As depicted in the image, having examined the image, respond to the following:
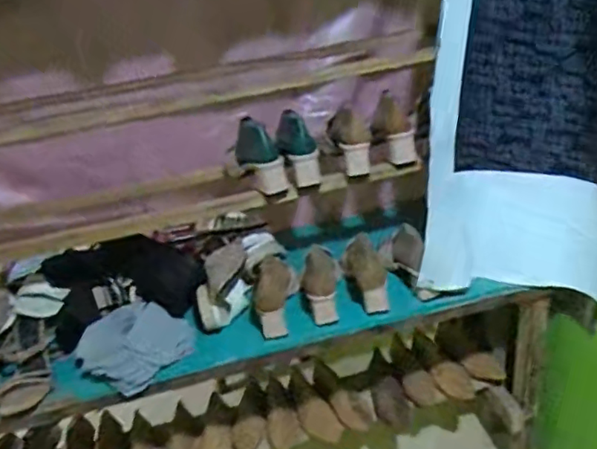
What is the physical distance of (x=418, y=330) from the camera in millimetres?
1632

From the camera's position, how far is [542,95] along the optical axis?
1091 mm

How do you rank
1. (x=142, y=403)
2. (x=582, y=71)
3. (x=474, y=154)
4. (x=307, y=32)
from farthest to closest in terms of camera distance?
(x=142, y=403) > (x=307, y=32) > (x=474, y=154) > (x=582, y=71)

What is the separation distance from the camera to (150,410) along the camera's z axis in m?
1.531

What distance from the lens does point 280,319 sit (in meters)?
1.114

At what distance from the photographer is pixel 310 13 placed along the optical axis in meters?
1.339

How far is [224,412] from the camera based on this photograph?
5.084 feet

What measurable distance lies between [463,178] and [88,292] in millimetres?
786

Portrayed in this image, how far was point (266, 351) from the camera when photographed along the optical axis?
3.869 feet

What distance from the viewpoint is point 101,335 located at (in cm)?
112.5

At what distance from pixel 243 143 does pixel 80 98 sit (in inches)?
15.89

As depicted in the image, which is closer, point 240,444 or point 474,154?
point 474,154

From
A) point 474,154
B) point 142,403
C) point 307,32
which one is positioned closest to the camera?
point 474,154

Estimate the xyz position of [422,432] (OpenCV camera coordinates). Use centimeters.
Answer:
(34.9, 58.3, 165.9)

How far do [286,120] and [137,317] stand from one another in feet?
1.553

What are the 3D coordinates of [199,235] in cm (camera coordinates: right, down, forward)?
(-21.6, 2.3, 128.8)

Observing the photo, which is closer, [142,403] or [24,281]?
[24,281]

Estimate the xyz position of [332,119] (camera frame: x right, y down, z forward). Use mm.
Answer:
(70, -216, 1216)

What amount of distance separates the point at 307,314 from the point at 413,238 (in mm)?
277

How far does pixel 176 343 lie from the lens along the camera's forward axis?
109.3cm

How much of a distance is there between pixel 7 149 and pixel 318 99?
28.55 inches

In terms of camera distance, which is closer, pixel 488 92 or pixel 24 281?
pixel 488 92

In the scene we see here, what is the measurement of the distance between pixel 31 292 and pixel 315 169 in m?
0.626
